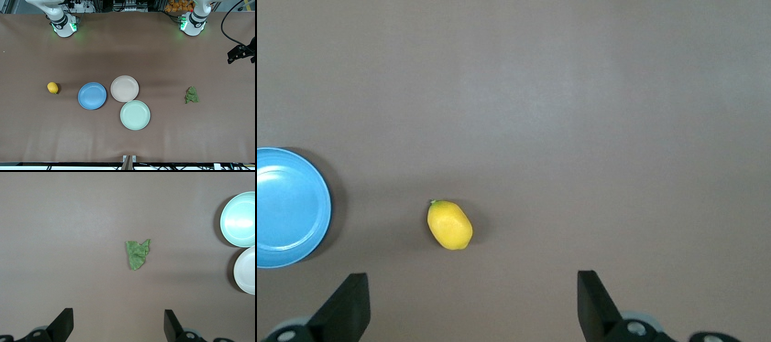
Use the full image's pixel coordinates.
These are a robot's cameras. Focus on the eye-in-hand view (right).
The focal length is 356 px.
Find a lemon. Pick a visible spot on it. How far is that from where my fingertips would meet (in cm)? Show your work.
Where the fingertips would meet: pixel (474, 276), depth ≈ 16.4 cm
Lemon: pixel (450, 225), depth ≈ 55.6 cm
Forward = object depth − fingertip depth = 55.6 − 16.4 = 39.2 cm
Right of the fingertips ≈ -6.2 cm
Down from the fingertips ≈ 6.2 cm
Total distance = √(forward² + right² + down²) = √(39.2² + (-6.2)² + 6.2²) = 40.2 cm
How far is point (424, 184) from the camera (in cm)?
61.1
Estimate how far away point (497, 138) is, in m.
0.616
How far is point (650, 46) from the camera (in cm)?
62.6
